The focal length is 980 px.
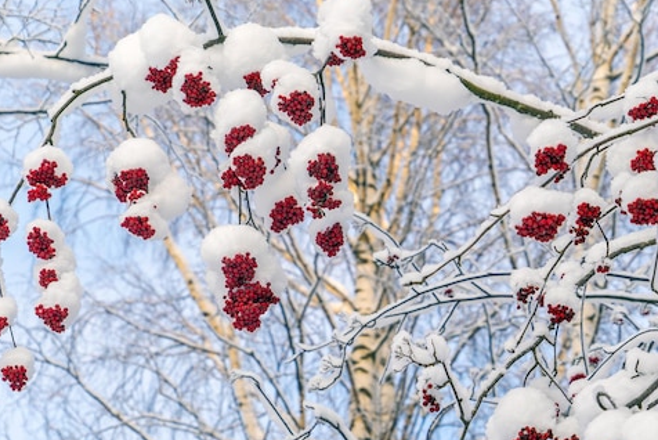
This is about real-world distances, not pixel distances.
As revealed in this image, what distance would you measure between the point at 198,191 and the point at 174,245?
60 centimetres

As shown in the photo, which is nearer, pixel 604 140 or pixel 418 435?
pixel 604 140

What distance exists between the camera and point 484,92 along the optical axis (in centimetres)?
279

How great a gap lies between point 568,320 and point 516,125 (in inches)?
26.1

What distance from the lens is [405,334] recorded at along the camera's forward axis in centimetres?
307

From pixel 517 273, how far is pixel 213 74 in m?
1.16

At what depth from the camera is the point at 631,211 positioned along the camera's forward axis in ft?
6.56

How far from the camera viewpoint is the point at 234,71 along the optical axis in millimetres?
2229

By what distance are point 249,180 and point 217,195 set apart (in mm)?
7078

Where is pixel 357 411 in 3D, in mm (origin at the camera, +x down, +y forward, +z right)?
(1449, 7440, 214)

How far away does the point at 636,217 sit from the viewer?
1991 millimetres

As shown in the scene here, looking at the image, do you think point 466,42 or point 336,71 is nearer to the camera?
point 466,42

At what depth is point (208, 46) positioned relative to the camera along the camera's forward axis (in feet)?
7.60

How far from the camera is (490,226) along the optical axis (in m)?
2.43

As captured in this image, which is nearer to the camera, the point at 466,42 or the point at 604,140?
the point at 604,140

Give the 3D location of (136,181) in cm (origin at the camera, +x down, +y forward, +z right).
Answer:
(-8, 211, -42)

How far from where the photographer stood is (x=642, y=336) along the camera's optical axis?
9.27 feet

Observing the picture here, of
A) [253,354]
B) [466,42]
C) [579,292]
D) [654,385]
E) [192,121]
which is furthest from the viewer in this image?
[192,121]

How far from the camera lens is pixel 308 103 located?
2019 mm

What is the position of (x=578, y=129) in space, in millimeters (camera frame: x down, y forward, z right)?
(-253, 2748, 697)

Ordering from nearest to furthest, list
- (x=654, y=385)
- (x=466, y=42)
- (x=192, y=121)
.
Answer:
(x=654, y=385), (x=466, y=42), (x=192, y=121)

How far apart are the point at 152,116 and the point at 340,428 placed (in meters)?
1.10

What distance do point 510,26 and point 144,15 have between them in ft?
11.7
